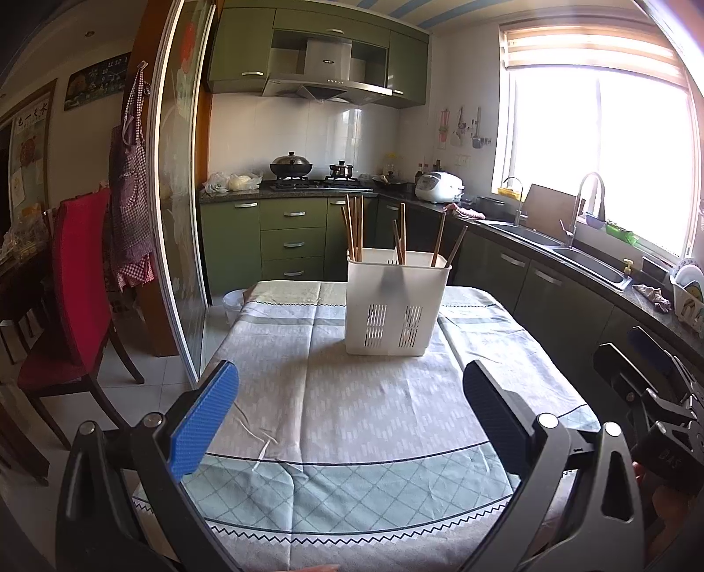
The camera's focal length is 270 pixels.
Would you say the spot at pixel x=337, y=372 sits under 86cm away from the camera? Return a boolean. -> true
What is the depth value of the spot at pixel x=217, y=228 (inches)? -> 62.5in
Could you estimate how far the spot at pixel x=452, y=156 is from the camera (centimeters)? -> 183.9cm
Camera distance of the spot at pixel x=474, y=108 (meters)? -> 1.520m
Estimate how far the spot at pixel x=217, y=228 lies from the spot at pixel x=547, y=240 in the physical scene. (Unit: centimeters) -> 195.9cm
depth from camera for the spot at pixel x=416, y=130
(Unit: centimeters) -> 207.9cm
